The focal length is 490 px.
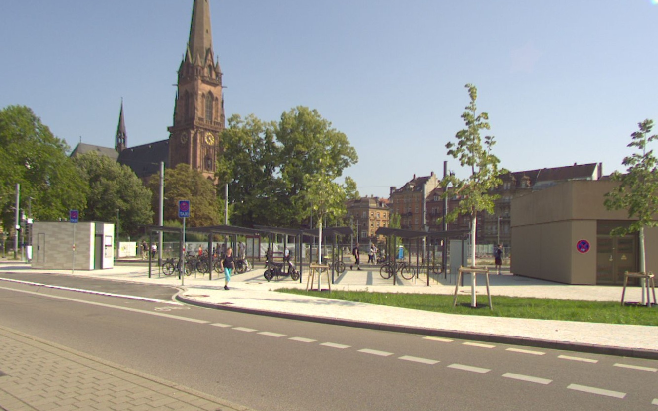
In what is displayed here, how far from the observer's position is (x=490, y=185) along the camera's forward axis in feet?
42.9

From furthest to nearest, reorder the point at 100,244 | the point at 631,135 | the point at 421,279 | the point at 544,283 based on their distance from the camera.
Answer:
the point at 100,244
the point at 421,279
the point at 544,283
the point at 631,135

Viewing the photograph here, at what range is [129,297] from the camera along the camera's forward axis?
573 inches

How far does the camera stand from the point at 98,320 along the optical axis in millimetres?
9587

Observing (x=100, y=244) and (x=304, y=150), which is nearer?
(x=100, y=244)

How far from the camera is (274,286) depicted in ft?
69.4

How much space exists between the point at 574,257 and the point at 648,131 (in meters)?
7.93

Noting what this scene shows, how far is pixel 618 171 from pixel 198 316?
44.1ft

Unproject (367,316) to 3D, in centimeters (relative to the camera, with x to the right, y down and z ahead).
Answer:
(84, 235, 1066)

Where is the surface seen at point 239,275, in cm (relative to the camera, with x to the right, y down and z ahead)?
(-501, 380, 2716)

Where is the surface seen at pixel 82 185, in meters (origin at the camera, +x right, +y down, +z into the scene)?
(-36.97, -2.86, 72.51)

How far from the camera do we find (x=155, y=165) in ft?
110

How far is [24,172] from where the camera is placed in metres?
67.0

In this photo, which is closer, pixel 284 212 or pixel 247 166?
pixel 284 212

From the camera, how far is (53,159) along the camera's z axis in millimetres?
67910

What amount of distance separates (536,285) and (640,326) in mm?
12718

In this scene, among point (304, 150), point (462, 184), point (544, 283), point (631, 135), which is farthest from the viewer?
point (304, 150)

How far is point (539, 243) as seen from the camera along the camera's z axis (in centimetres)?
2614

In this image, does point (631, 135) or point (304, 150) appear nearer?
point (631, 135)

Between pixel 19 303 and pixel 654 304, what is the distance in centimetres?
1818

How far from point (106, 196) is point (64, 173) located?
7393 millimetres

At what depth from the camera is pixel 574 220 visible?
22158 millimetres

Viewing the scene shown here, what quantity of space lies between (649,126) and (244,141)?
58362 millimetres
